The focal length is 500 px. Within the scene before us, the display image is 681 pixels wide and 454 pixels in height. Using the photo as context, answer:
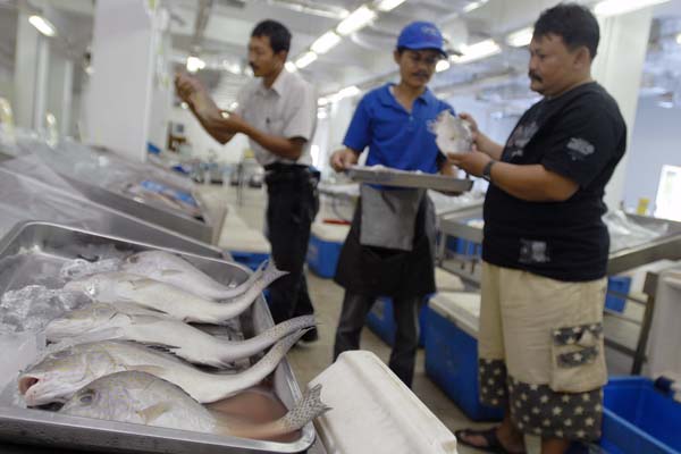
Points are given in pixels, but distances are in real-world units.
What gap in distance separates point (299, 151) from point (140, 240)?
103 centimetres

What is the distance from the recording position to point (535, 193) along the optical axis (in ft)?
5.34

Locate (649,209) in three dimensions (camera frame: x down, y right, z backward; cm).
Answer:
(-19, 331, -537)

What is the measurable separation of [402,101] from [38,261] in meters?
1.52

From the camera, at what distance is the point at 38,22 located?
26.2 feet

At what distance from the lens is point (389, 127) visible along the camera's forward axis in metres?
2.12

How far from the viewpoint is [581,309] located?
1680 millimetres

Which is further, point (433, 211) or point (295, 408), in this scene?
point (433, 211)

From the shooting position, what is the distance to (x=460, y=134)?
2.02 metres

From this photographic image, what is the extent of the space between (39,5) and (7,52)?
25.3 ft

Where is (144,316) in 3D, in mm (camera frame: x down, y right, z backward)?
(149, -327, -839)

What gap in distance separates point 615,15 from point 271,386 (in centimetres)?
662

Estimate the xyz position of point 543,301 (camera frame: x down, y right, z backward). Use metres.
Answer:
(0.25, 0.68, -1.69)

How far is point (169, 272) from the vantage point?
1103mm

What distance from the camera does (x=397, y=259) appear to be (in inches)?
83.6

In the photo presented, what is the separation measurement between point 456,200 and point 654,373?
4632 millimetres

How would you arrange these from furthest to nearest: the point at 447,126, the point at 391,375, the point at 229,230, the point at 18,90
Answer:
the point at 18,90 → the point at 229,230 → the point at 447,126 → the point at 391,375

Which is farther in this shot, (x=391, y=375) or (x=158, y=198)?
(x=158, y=198)

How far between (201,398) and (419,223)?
1.58 metres

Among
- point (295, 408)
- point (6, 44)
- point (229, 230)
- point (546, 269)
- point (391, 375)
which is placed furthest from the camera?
point (6, 44)

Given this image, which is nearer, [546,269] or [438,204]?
[546,269]

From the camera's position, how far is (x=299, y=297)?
318 centimetres

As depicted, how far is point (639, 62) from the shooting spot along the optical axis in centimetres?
585
